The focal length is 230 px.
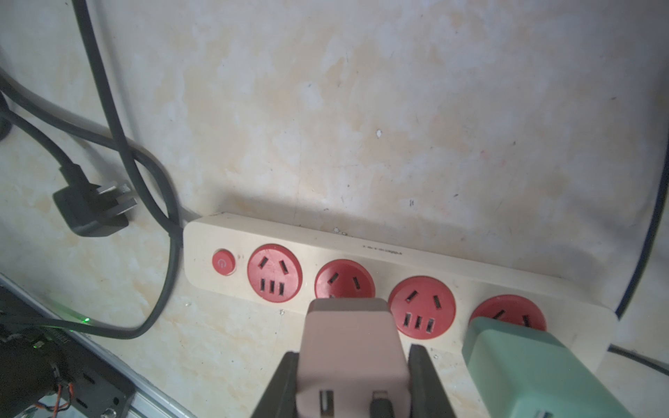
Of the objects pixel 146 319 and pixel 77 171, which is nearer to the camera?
pixel 77 171

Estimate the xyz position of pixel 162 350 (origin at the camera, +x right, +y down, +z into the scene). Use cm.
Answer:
(-16.5, 11.6, 22.7)

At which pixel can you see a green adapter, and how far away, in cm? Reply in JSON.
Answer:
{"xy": [525, 364], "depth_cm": 9.9}

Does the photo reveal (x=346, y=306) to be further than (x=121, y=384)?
No

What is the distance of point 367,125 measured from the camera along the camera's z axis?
0.144m

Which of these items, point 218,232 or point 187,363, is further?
point 187,363

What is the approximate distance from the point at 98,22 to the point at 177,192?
117 mm

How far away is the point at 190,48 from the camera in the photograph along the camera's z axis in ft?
0.507

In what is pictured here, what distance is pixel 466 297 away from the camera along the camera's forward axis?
0.421 feet

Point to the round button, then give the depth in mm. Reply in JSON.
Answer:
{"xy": [223, 262], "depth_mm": 152}

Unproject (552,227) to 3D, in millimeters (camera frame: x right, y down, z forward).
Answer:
(129, 3, 137)

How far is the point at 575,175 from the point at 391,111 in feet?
0.346

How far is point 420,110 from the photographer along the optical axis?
0.137 meters

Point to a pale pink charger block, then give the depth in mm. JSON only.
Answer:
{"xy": [349, 337], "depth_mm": 88}

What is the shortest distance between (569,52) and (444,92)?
0.192 feet

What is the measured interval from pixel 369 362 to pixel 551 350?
0.308ft

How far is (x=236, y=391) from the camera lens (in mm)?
220

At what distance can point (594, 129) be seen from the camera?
12.3 cm

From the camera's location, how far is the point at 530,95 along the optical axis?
0.410 feet

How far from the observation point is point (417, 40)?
12.9 cm
